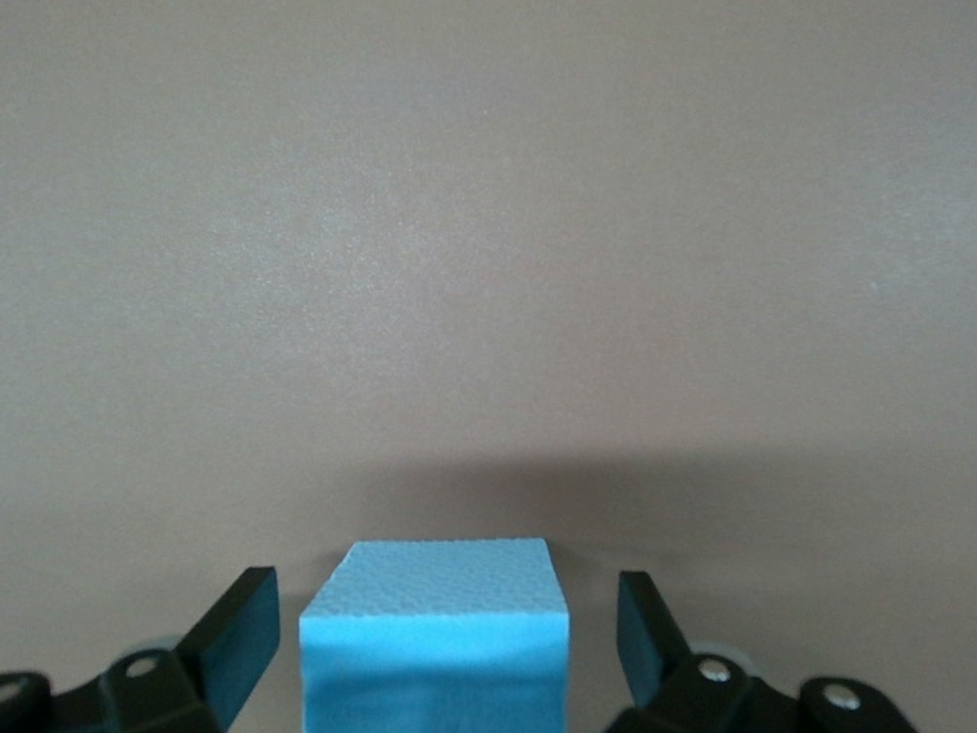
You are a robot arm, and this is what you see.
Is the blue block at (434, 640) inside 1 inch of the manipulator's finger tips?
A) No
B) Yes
A
